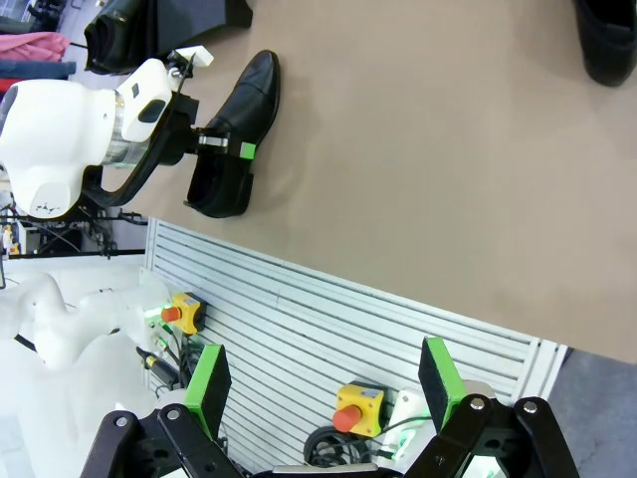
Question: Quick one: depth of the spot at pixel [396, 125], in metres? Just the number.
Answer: 0.430

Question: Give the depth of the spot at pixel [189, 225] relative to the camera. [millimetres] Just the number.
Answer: 659

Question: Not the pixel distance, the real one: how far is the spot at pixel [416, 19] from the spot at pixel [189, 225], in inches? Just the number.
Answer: 20.7

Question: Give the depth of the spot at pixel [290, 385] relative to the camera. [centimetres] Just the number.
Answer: 71.9

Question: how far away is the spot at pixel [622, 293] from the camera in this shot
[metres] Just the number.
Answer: 0.289

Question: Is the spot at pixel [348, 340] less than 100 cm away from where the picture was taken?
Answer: Yes

